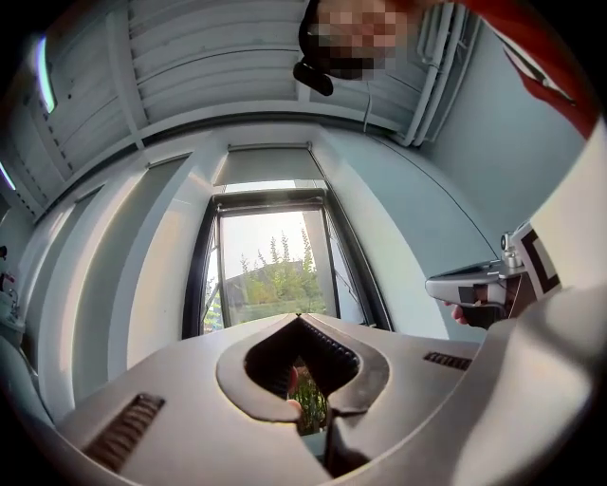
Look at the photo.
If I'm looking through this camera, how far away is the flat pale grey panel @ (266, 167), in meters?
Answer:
0.922 meters.
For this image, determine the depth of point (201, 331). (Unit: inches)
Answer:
16.7 inches.
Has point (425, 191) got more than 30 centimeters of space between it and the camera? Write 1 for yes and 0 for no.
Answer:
1
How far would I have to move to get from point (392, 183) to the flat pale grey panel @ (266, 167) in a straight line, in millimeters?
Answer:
799 millimeters.
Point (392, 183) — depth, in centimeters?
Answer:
58.3 centimeters.
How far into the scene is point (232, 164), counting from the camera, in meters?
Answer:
0.928 meters.
